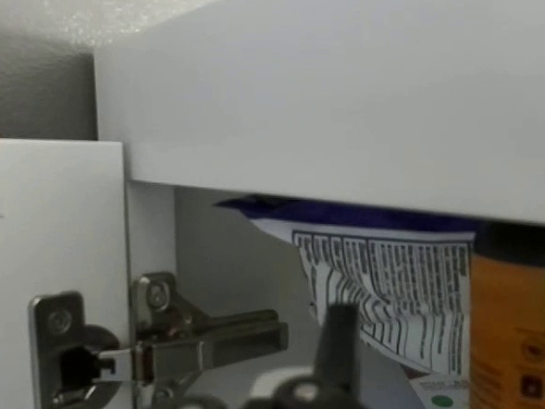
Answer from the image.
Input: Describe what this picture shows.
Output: An open white cupboard with a metal door hinge on the left, and inside it a crinkled white and dark blue or purple packet next to an orange container with a black top.
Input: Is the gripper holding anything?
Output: It's unclear, since only a dark, blurry part shows at the bottom edge and nothing is plainly in its grasp.
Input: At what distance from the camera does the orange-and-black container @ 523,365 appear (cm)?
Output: 13.3cm
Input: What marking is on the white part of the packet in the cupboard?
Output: It has a panel of dark printed lines that look like small text.
